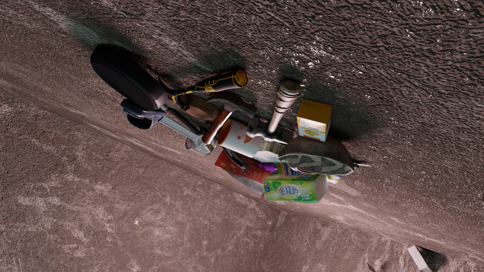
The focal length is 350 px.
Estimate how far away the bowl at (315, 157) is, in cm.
83.8
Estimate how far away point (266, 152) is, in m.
1.088
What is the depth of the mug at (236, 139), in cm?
99.9
